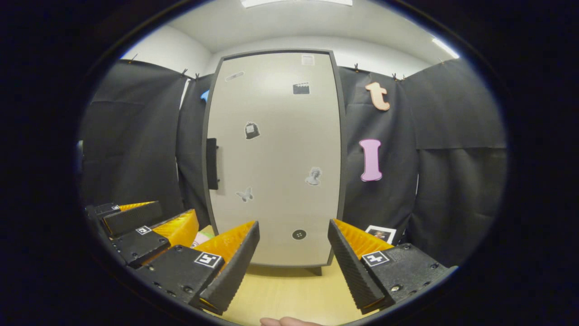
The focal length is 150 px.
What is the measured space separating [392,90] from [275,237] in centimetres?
128.4

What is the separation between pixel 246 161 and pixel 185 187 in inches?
35.91

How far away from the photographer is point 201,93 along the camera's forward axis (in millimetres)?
837

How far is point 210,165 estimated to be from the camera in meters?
0.312

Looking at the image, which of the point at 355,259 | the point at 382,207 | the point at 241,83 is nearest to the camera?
the point at 355,259

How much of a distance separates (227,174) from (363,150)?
2.647 ft

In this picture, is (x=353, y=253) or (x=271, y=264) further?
(x=271, y=264)

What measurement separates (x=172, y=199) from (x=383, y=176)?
1.467 meters

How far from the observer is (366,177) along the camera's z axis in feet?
2.748

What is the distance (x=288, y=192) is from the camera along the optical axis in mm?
340

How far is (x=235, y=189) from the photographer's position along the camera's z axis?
34.7cm

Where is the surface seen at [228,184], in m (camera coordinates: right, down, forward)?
(-0.160, 0.050, 0.347)

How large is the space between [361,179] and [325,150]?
64.9cm

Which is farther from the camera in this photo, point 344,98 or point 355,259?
point 344,98

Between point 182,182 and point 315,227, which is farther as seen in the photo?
point 182,182

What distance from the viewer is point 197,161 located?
2.884ft

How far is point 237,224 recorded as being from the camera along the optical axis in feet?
1.164

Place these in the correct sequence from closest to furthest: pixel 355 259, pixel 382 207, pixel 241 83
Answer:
pixel 355 259 → pixel 241 83 → pixel 382 207

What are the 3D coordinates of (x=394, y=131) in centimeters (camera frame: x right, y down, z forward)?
(71.0, -27.7, 79.1)

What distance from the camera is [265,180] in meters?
0.341

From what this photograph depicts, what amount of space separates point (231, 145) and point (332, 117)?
0.257 m

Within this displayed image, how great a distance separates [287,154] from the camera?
333 millimetres

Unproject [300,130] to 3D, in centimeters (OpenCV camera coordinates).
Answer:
(2.3, -9.6, 32.6)
